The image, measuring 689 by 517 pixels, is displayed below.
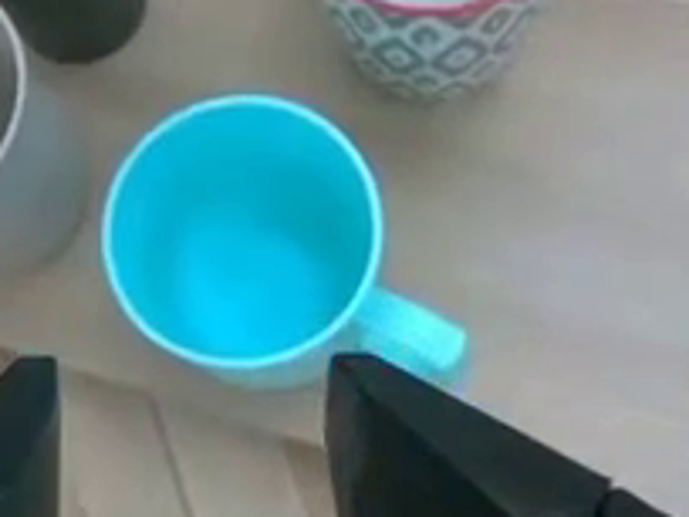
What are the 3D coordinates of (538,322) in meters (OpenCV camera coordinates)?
(0.066, 0.022, 0.421)

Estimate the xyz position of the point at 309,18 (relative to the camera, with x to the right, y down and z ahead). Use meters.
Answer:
(-0.015, -0.098, 0.451)

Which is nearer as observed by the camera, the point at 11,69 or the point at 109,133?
the point at 11,69

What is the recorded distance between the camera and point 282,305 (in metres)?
0.424

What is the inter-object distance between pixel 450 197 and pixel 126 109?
0.439 feet

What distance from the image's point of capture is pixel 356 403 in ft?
0.323

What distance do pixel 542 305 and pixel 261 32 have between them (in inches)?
6.00

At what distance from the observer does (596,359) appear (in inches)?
16.42

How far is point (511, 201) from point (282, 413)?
0.116m

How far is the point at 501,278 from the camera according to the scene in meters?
0.424

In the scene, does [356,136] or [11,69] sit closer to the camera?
[11,69]

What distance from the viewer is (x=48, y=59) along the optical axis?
452mm

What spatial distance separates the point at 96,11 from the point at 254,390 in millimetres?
157

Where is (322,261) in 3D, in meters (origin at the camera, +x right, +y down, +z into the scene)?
(-0.010, 0.001, 0.418)

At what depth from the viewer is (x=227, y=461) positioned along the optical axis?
0.456m

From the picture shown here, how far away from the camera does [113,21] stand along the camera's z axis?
0.427 meters

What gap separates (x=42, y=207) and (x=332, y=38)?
0.464ft

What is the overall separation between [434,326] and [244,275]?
0.107m

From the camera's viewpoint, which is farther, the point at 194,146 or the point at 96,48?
the point at 96,48

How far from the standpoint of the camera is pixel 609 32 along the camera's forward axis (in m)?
0.443

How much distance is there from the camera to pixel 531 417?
16.28 inches
